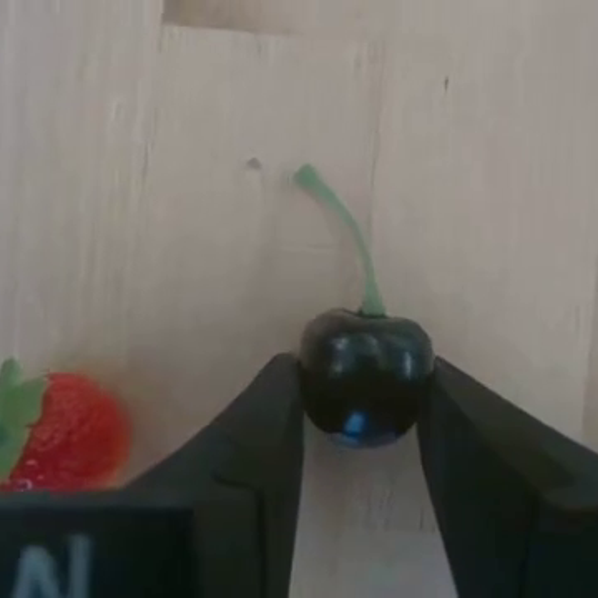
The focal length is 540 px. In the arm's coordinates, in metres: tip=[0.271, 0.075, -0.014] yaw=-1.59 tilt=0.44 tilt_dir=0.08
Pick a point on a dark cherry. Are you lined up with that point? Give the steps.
Dark cherry: at (362, 374)
Spot straight below the gripper: (364, 387)
Offset right in the picture ~ -0.001 m
Offset up in the picture ~ 0.003 m
Picture right, in the arm's axes = (cos(yaw), sin(yaw)) = (cos(-1.59), sin(-1.59)) = (-0.019, -1.000)
Picture up, in the arm's axes = (-sin(yaw), cos(yaw)) = (1.000, -0.019)
Move = offset right * picture right + offset up * picture up = -0.001 * (-0.019, -1.000) + 0.003 * (1.000, -0.019) = (0.003, 0.001) m
Target = tip + move = (0.271, 0.075) + (0.003, 0.001) = (0.274, 0.076) m
Length of the move = sqrt(0.003**2 + 0.001**2) = 0.003 m
Lined up (within 0.02 m)? 0.003 < 0.02, so yes
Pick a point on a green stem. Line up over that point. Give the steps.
Green stem: at (371, 293)
Spot straight below the gripper: (364, 387)
Offset right in the picture ~ 0.001 m
Offset up in the picture ~ 0.018 m
Picture right, in the arm's axes = (cos(yaw), sin(yaw)) = (cos(-1.59), sin(-1.59)) = (-0.019, -1.000)
Picture up, in the arm's axes = (-sin(yaw), cos(yaw)) = (1.000, -0.019)
Move = offset right * picture right + offset up * picture up = 0.001 * (-0.019, -1.000) + 0.018 * (1.000, -0.019) = (0.018, -0.001) m
Target = tip + move = (0.271, 0.075) + (0.018, -0.001) = (0.289, 0.074) m
Length of the move = sqrt(0.018**2 + (-0.001)**2) = 0.018 m
Lined up before the move (within 0.02 m)? 0.018 < 0.02, so yes
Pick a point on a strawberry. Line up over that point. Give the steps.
Strawberry: at (55, 434)
Spot straight below the gripper: (364, 387)
Offset right in the picture ~ -0.054 m
Offset up in the picture ~ -0.007 m
Picture right, in the arm's axes = (cos(yaw), sin(yaw)) = (cos(-1.59), sin(-1.59)) = (-0.019, -1.000)
Picture up, in the arm's axes = (-sin(yaw), cos(yaw)) = (1.000, -0.019)
Move = offset right * picture right + offset up * picture up = -0.054 * (-0.019, -1.000) + (-0.007) * (1.000, -0.019) = (-0.006, 0.054) m
Target = tip + move = (0.271, 0.075) + (-0.006, 0.054) = (0.265, 0.129) m
Length of the move = sqrt((-0.006)**2 + 0.054**2) = 0.054 m
Lined up before the move (within 0.02 m)? 0.054 >= 0.02, so no
